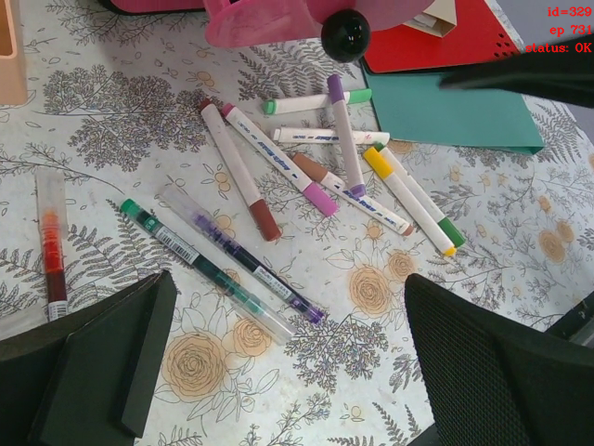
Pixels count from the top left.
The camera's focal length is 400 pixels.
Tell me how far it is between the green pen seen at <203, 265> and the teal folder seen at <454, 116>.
around 13.3 inches

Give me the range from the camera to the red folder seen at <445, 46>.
around 18.4 inches

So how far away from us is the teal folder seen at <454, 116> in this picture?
around 17.7 inches

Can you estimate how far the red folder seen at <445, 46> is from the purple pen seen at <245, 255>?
around 14.3 inches

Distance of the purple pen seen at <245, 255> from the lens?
around 10.9 inches

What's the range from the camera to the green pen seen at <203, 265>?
around 10.3 inches

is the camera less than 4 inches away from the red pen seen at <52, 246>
no

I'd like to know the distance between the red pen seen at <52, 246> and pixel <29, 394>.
around 7.3 inches

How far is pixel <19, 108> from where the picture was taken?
around 10.2 inches

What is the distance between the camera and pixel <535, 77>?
around 6.3 inches

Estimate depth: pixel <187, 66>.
around 13.0 inches

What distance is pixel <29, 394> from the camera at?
around 2.7 inches

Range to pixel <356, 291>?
around 12.3 inches

